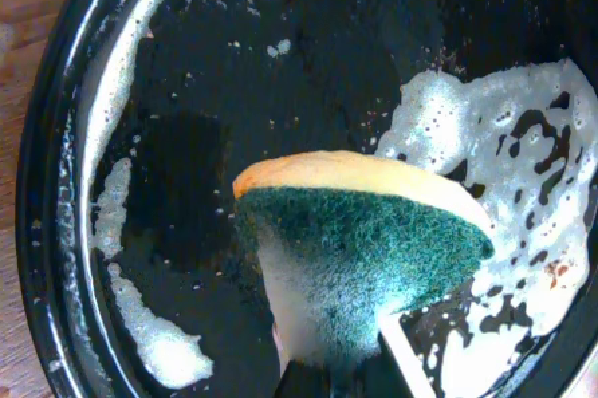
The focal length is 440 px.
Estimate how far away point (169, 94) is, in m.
0.155
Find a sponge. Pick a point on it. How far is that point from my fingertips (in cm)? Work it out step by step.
Where the fingertips would meet: at (342, 343), depth ≈ 9.5 cm
Sponge: at (362, 228), depth ≈ 7.3 cm
Ahead = object depth - fingertip depth = 7.3 - 9.5 = -2.2 cm
Right of the fingertips ≈ 0.4 cm
Down from the fingertips ≈ -2.7 cm
Total distance = sqrt(ahead^2 + right^2 + down^2) = sqrt((-2.2)^2 + 0.4^2 + (-2.7)^2) = 3.5 cm
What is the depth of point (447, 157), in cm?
22.5
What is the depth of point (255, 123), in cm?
17.3
